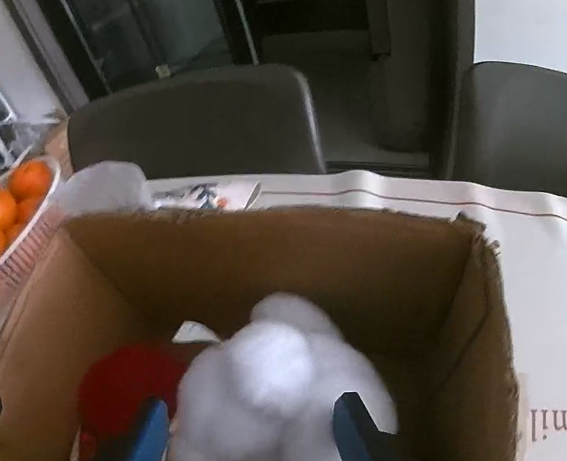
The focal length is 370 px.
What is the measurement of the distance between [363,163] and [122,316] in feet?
4.698

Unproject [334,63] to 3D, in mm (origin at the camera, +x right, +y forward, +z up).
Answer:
(362, 2353, 1154)

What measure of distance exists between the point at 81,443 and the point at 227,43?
1314mm

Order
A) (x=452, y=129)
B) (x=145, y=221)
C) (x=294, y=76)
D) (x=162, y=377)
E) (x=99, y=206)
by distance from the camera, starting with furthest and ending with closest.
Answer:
(x=452, y=129)
(x=294, y=76)
(x=99, y=206)
(x=162, y=377)
(x=145, y=221)

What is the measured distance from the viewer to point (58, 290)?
193 mm

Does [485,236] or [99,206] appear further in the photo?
[99,206]

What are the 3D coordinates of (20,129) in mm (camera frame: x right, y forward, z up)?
(-1117, 1302, 509)

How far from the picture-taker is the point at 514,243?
0.317 metres

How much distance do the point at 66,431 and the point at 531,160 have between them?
53.6 cm

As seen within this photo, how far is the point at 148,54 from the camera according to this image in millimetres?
1291

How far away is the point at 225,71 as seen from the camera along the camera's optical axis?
41.7 centimetres

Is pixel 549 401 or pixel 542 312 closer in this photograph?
pixel 549 401

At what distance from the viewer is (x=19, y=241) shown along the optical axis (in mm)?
340

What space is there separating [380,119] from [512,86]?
1195 mm

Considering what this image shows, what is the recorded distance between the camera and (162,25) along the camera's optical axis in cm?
119.2

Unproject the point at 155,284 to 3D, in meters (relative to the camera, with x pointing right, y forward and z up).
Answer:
(-0.085, 0.235, -0.034)

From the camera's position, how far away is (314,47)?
103.23 inches

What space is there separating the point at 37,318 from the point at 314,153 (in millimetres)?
329

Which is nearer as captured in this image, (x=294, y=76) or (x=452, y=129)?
(x=294, y=76)

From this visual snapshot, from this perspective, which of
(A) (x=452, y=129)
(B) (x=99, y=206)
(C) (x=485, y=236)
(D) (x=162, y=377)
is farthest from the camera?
(A) (x=452, y=129)

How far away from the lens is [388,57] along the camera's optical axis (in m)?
1.282

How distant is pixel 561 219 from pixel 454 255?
11.25 inches

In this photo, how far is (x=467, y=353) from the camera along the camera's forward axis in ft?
0.484
